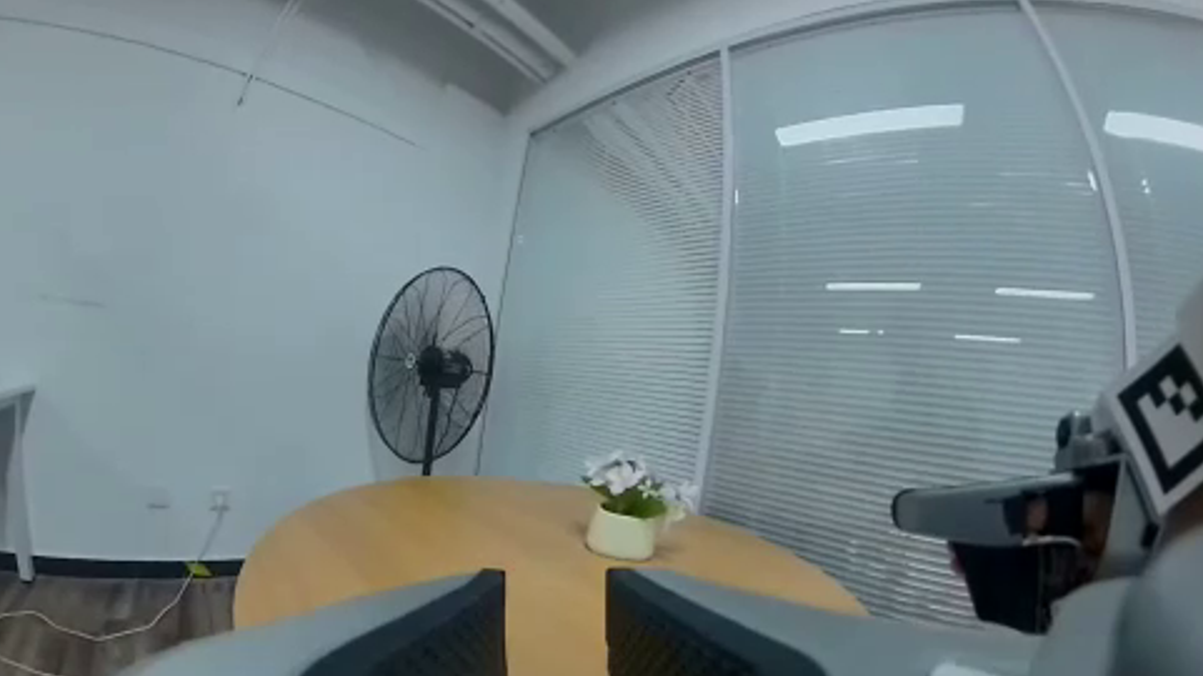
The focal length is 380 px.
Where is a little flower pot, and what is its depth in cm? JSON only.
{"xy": [614, 537], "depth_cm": 62.5}
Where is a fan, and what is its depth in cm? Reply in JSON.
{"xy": [431, 371], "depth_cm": 143.8}
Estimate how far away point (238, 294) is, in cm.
122.6
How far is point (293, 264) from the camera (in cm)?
136.8
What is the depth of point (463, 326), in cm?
151.8
